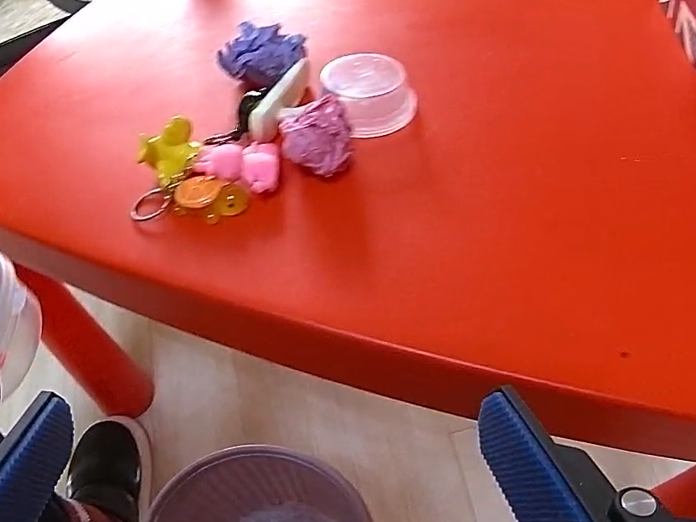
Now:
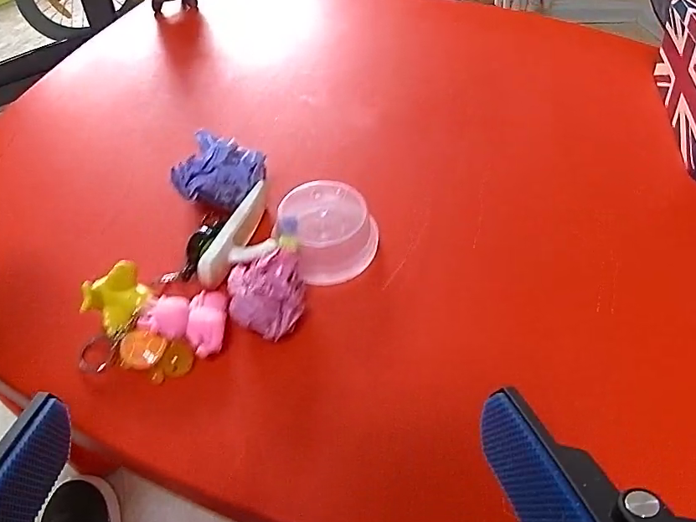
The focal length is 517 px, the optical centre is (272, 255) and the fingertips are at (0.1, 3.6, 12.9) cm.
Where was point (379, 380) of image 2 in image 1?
[428, 210]
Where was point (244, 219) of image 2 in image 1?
[290, 86]
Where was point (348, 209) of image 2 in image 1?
[387, 72]
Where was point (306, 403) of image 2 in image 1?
[361, 229]
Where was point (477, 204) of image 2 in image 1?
[503, 82]
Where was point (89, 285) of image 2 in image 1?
[145, 140]
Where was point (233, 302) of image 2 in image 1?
[286, 142]
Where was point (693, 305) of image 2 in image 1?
out of view
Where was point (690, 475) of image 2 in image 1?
out of view
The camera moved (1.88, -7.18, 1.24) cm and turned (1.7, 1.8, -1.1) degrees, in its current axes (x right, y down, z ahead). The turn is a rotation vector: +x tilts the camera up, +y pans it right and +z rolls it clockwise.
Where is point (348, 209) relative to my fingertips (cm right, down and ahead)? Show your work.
Same point in image 1: (387, 72)
Lens distortion: too large to triangulate
Estimated depth: about 27.5 cm
Right of the camera = (x - centre x) * depth / focal length = (348 - 272) * 27.5 / 517 = 4.0 cm
Down from the camera = (y - centre y) * depth / focal length = (209 - 255) * 27.5 / 517 = -2.4 cm
Offset = (right, down, depth) - fingertips = (4.0, -2.4, 27.5) - (0.1, 3.6, 12.9) = (3.9, -6.0, 14.6) cm
Between the fingers? no
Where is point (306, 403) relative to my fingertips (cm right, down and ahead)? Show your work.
Same point in image 1: (361, 229)
Lens distortion: small
Corrected for the turn = (361, 229) rotated by (-1.7, -1.8, 1.1) degrees = (345, 246)
Parallax in y = 246 - 403 = -157 px
Pixels from centre = 246 - 255 = -9 px
Depth = (focal length * move down - pixels from centre * move ahead) / parallax = (517 * (-7.18) - (-9) * 1.24) / (-157) = (-3712.06 - (-11.16)) / (-157) = -3700.9 / (-157) = 23.6 cm
Right of the camera: about 1.6 cm
Down from the camera: about 7.0 cm
Offset = (right, down, depth) - fingertips = (1.6, 7.0, 23.6) - (0.1, 3.6, 12.9) = (1.5, 3.4, 10.7) cm
Between the fingers? no
